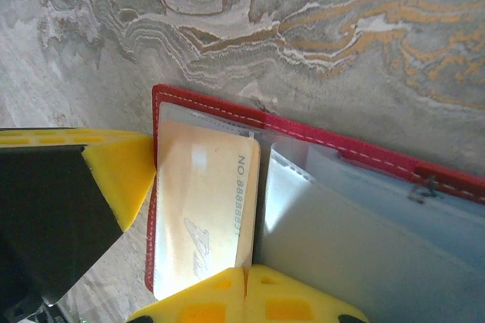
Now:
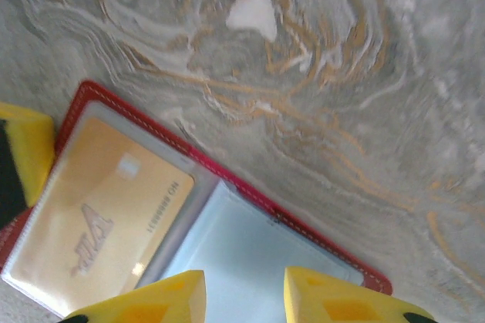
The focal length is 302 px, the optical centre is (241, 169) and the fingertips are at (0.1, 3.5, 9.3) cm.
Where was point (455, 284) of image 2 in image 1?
out of view
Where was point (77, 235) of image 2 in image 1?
[190, 255]
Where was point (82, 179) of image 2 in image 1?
[176, 190]
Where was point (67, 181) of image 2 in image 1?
[167, 194]
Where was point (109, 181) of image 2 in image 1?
[192, 182]
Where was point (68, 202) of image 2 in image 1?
[173, 216]
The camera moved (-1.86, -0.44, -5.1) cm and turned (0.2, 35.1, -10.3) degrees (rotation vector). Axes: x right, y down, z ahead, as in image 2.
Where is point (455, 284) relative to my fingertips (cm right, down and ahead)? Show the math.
In image 1: out of view, so can't triangulate
Estimated depth ≈ 11.9 cm
Right of the camera = (x - centre x) * depth / focal length = (455 - 241) * 11.9 / 302 = 8.4 cm
Down from the camera = (y - centre y) * depth / focal length = (284 - 169) * 11.9 / 302 = 4.5 cm
Offset = (right, down, depth) - fingertips = (8.4, 4.5, 11.9) - (0.1, 3.5, 9.3) = (8.3, 1.0, 2.6) cm
Between the fingers? no
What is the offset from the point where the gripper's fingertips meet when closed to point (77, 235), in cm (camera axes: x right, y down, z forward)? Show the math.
In image 1: (190, 255)
Lens distortion: small
With the camera's turn undone = (190, 255) rotated by (-0.2, -35.1, 10.3) degrees = (-82, 255)
Parallax in x = -82 - 77 = -159 px
Pixels from centre = -82 - 241 = -323 px
Depth = (focal length * move right - pixels from centre * move ahead) / parallax = (302 * (-1.86) - (-323) * (-5.1)) / (-159) = (-561.72 - 1647.3) / (-159) = -2209.02 / (-159) = 13.9 cm
Right of the camera = (x - centre x) * depth / focal length = (77 - 241) * 13.9 / 302 = -7.5 cm
Down from the camera = (y - centre y) * depth / focal length = (235 - 169) * 13.9 / 302 = 3.0 cm
Offset = (right, down, depth) - fingertips = (-7.5, 3.0, 13.9) - (0.1, 3.5, 9.3) = (-7.6, -0.5, 4.6) cm
Between the fingers? no
